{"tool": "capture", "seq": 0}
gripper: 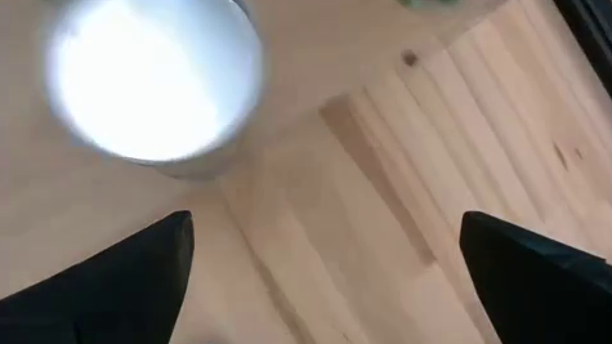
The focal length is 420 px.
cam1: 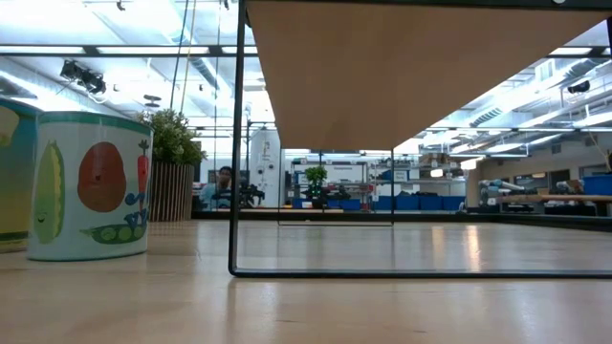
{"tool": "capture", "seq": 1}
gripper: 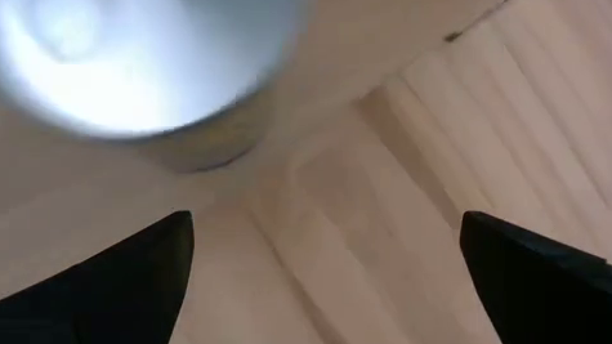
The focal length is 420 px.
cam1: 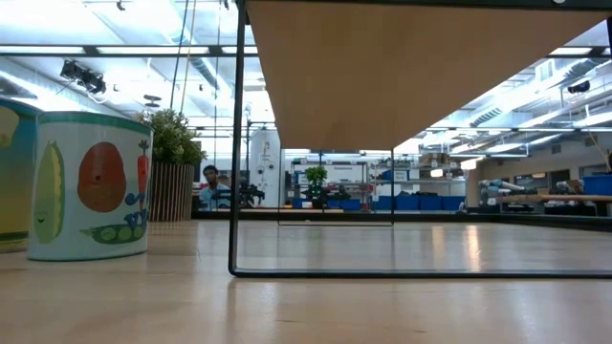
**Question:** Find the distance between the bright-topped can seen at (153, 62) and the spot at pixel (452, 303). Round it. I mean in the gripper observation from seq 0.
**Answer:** 14 inches

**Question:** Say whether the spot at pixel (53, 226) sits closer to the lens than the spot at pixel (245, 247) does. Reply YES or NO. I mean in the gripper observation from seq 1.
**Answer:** YES

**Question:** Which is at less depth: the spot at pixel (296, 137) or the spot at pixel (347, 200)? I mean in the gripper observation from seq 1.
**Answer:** the spot at pixel (296, 137)

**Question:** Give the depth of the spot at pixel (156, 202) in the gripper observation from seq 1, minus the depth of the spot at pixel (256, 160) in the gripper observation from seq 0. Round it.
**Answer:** -8 inches

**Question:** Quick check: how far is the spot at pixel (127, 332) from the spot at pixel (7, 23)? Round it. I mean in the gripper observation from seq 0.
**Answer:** 9 inches

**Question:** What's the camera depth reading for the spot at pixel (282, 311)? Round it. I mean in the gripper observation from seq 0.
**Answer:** 15 inches

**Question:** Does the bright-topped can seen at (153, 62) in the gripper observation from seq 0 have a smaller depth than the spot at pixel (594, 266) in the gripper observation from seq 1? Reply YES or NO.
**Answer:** NO

